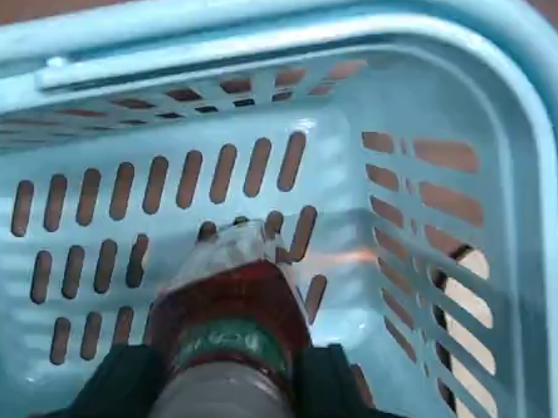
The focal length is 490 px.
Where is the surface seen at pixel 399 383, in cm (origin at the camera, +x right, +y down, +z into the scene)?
(6.7, 9.8, 27.3)

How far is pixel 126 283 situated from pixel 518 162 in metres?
0.25

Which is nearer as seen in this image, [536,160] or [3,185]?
[536,160]

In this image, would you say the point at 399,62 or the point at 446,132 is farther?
the point at 446,132

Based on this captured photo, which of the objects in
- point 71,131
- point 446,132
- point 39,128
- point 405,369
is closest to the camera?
point 446,132

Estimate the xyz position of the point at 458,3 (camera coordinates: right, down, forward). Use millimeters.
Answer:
(44, -51, 122)

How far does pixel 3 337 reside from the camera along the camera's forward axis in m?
0.32

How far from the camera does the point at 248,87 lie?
7.47 inches

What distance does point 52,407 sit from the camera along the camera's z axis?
31.7cm

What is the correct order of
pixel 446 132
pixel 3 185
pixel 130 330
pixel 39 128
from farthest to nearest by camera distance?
pixel 130 330, pixel 3 185, pixel 39 128, pixel 446 132

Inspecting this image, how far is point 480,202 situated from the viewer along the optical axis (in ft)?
0.55

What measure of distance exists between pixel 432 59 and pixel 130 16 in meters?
0.08

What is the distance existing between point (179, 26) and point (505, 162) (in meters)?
0.10

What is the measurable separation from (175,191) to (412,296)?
156 millimetres

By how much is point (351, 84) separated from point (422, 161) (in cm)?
5.7

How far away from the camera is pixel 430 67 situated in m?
0.15

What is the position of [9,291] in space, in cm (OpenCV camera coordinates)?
(-17.8, 5.5, 31.3)

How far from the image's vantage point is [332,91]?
0.857 feet

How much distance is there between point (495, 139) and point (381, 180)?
0.12 meters

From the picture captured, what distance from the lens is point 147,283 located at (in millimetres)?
318

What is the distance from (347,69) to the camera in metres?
0.19

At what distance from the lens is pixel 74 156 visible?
298 mm

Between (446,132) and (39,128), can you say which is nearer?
(446,132)
